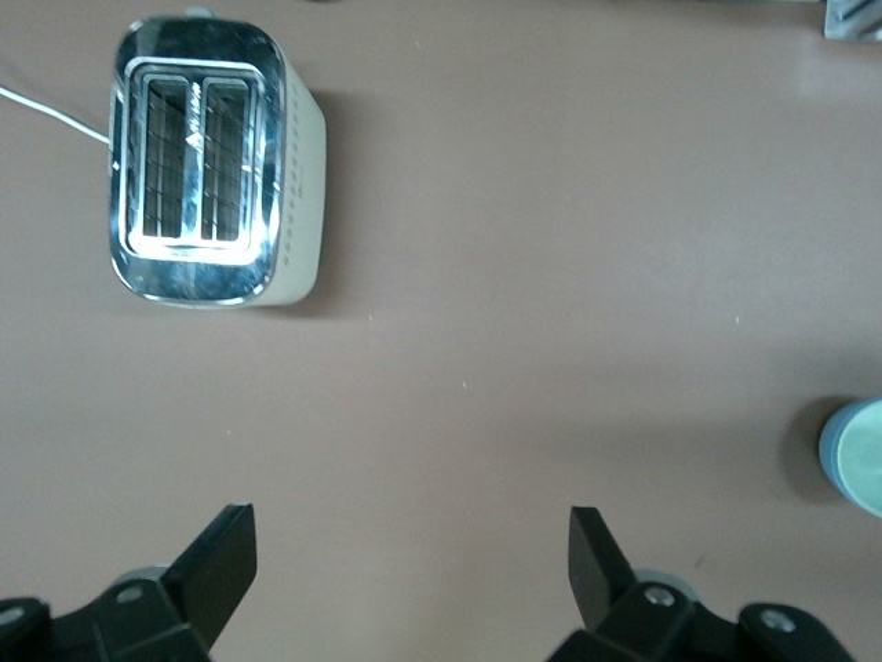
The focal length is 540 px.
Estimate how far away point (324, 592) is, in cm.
66.1
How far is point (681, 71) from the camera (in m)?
0.629
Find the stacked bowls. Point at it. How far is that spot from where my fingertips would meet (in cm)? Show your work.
Where the fingertips would meet: at (411, 539), depth ≈ 16.4 cm
Stacked bowls: at (860, 457), depth ≈ 61.0 cm
Forward = object depth − fingertip depth = 61.0 − 16.4 = 44.6 cm
Right of the fingertips ≈ 48.9 cm
Down from the fingertips ≈ 7.6 cm
Distance = √(forward² + right² + down²) = √(44.6² + 48.9² + 7.6²) = 66.6 cm
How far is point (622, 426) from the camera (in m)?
0.648
